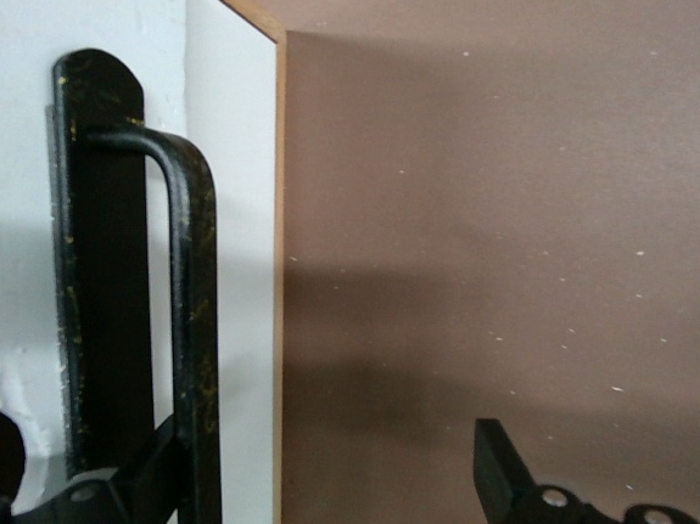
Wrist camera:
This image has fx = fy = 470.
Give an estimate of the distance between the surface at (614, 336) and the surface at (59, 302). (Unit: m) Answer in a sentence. distance from the surface at (614, 336) to the surface at (59, 302) is roughly 0.242 metres
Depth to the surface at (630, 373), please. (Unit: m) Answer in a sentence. The distance between the lens and the surface at (630, 373) is 0.236 metres.
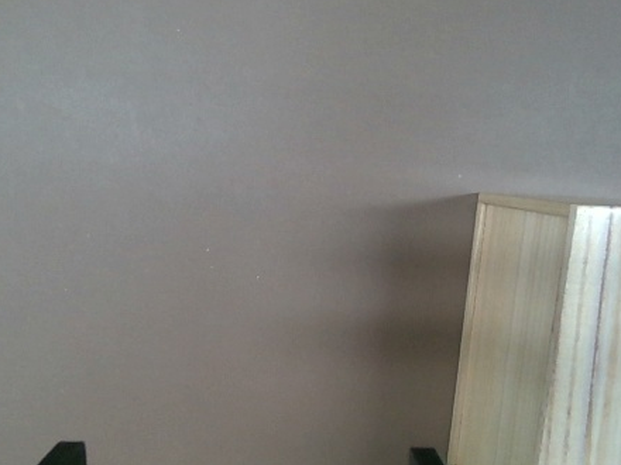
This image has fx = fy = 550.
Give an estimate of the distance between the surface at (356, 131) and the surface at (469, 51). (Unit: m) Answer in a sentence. distance from the surface at (356, 131) to the surface at (469, 51) is roughly 0.152 metres
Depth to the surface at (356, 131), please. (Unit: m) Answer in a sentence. The distance between the lens and the surface at (356, 131) is 0.635 metres.
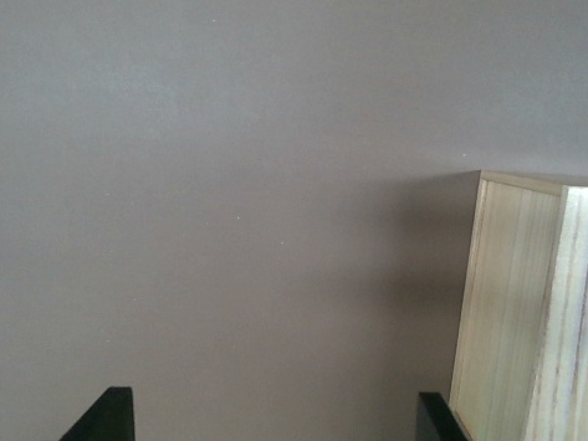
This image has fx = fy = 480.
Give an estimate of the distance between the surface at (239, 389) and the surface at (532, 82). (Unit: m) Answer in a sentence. distance from the surface at (239, 389) to the surface at (532, 82) is roughly 0.567 metres
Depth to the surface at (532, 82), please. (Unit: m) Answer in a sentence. The distance between the lens and the surface at (532, 82) is 0.602 metres.
